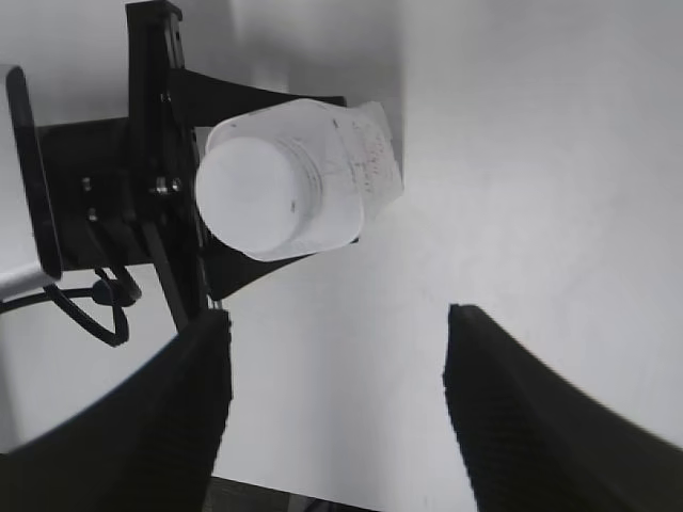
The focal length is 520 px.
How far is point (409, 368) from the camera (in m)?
0.318
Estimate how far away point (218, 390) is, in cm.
10.9
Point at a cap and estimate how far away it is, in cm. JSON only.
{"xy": [253, 197], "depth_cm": 16.8}
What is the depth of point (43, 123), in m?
0.338
